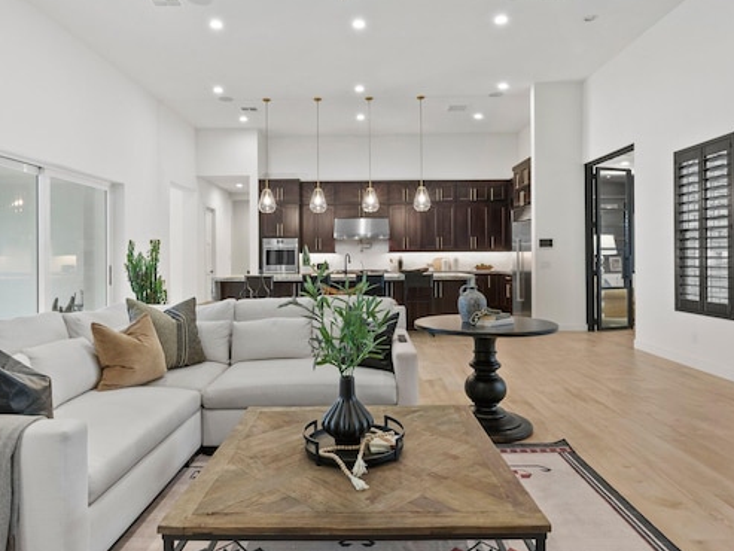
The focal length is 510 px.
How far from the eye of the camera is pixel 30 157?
469 centimetres

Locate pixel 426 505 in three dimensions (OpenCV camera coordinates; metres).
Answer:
(0.18, 0.68, 1.54)

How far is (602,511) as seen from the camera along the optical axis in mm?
2332

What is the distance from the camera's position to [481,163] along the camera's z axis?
32.7 ft

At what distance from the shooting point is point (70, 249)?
5.77 meters

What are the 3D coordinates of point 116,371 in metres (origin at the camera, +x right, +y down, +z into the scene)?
(-1.40, 0.53, 2.85)

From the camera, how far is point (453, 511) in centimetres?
151

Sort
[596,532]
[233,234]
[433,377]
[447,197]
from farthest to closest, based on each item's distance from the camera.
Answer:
1. [233,234]
2. [447,197]
3. [433,377]
4. [596,532]

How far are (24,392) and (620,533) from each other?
2.36 meters

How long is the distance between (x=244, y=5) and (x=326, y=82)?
229 cm

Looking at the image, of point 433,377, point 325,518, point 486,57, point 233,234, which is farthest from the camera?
point 233,234

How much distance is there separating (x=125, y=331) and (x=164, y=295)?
342 centimetres

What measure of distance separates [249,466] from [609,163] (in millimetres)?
7598

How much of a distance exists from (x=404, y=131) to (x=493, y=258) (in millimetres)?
3026

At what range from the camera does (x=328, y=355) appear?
1938mm

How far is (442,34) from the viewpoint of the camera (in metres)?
5.57

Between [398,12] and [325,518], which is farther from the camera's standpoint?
[398,12]

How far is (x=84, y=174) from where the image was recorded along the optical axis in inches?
227

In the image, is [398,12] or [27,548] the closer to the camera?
[27,548]

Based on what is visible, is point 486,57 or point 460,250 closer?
point 486,57

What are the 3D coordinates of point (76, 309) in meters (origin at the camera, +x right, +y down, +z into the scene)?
(-3.32, 0.38, 5.82)

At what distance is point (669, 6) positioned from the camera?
5068 millimetres

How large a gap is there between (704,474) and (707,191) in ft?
10.5
